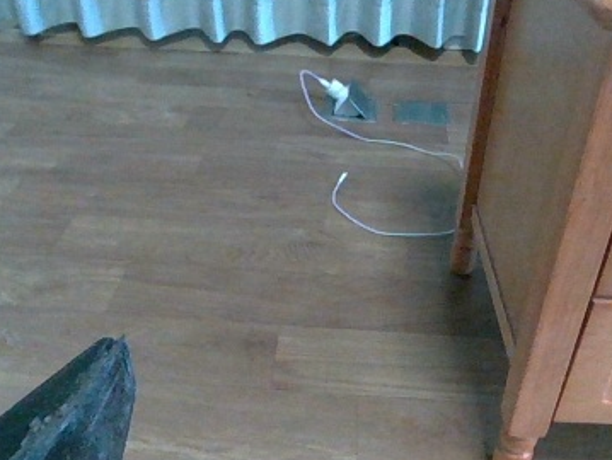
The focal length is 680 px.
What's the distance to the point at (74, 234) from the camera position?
Its depth is about 107.5 centimeters.

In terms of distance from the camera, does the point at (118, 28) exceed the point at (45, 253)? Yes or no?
Yes.

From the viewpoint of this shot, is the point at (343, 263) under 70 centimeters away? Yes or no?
No.

